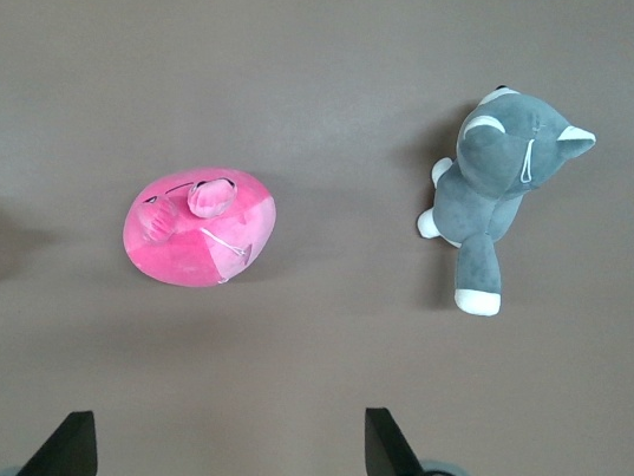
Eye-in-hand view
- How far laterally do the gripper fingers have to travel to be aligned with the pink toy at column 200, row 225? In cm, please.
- 5.3 cm left
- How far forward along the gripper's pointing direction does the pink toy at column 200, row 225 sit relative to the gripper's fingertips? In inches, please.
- Approximately 13.5 in
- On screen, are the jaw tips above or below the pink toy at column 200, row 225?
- Below
